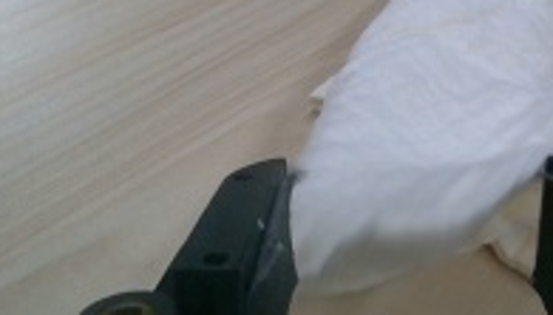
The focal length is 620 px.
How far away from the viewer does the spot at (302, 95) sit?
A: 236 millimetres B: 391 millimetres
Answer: A: 236 millimetres
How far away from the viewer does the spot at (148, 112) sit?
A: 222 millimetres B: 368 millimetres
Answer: A: 222 millimetres
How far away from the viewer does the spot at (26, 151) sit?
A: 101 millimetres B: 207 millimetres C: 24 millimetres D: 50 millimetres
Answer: B: 207 millimetres
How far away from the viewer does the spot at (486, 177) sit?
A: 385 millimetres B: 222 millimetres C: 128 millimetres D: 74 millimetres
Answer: C: 128 millimetres
